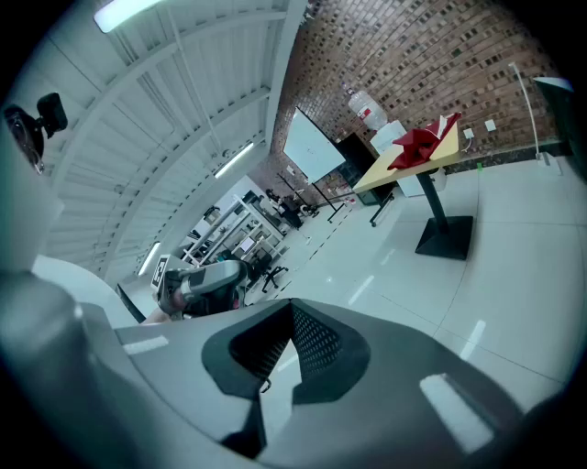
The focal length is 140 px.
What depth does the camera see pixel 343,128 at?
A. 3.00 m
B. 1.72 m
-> B
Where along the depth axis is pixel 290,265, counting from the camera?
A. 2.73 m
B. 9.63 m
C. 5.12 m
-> A
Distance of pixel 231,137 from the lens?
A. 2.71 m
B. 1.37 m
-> A
